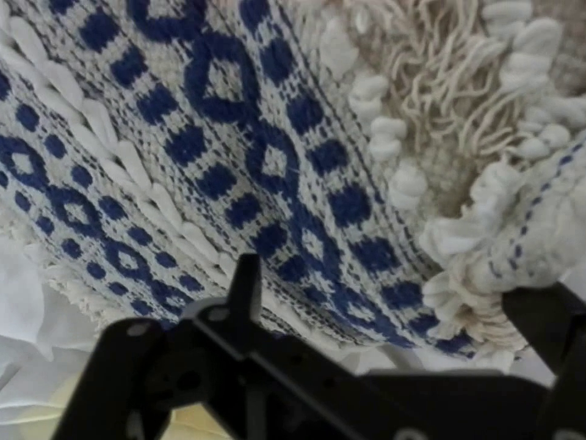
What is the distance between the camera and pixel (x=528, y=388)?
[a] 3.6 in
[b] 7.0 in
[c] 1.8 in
a
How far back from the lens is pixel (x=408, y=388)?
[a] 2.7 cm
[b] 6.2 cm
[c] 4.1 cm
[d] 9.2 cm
d
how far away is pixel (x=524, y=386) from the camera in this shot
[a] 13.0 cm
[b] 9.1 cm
b
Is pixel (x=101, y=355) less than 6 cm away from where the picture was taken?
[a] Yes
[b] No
b
